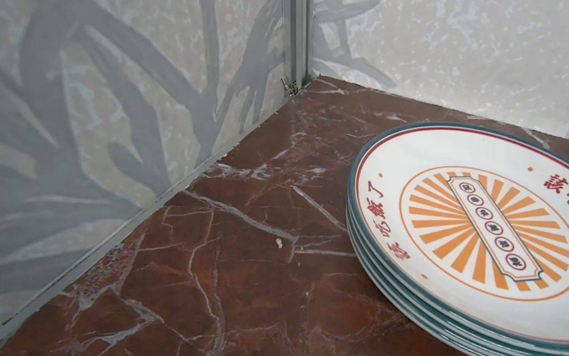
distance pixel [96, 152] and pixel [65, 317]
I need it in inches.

Around 5.5 inches.

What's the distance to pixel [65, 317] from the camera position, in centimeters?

Around 19.7 centimeters.

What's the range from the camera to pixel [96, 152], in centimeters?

Around 29.7 centimeters.

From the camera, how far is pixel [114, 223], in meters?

Around 0.312 meters.

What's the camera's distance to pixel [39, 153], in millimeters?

Around 263 millimeters.

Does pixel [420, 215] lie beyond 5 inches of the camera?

Yes.

